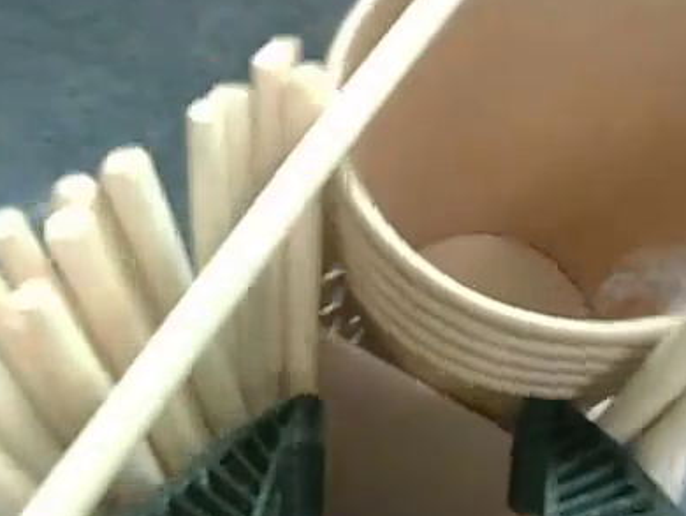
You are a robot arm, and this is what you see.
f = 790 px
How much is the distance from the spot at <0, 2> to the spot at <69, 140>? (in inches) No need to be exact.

4 inches

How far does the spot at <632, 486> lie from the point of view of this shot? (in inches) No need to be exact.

4 inches

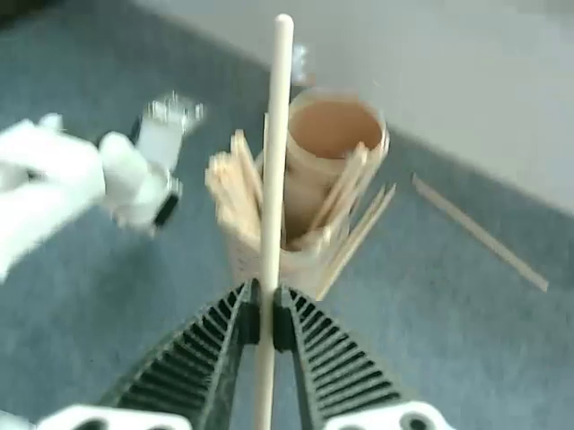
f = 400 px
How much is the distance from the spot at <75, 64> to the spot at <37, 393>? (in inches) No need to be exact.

17 inches

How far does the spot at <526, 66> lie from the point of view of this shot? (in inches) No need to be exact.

16 inches

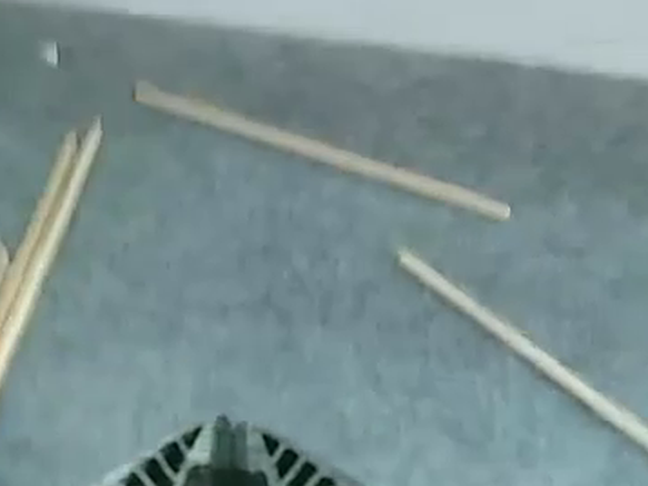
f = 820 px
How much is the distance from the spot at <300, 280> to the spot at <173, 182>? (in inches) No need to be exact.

3 inches

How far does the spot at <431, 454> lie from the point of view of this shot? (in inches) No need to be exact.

12 inches

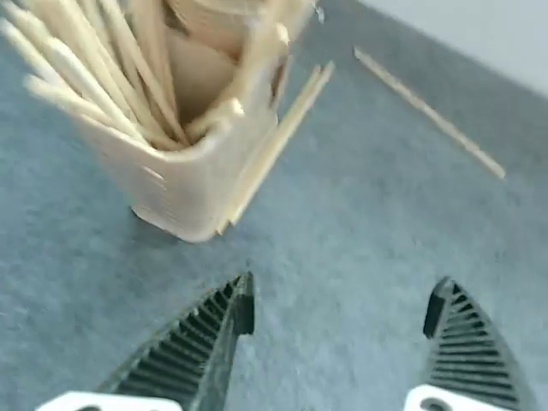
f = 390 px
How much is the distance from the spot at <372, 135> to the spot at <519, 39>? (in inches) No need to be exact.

7 inches

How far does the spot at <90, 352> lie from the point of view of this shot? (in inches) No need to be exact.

11 inches

